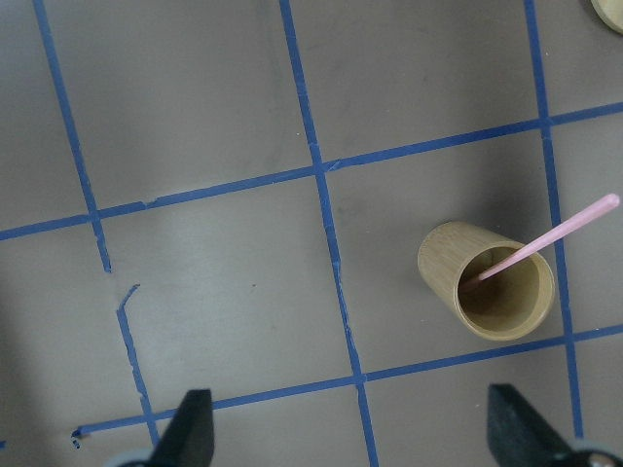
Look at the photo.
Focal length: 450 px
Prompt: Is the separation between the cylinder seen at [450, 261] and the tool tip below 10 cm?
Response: No

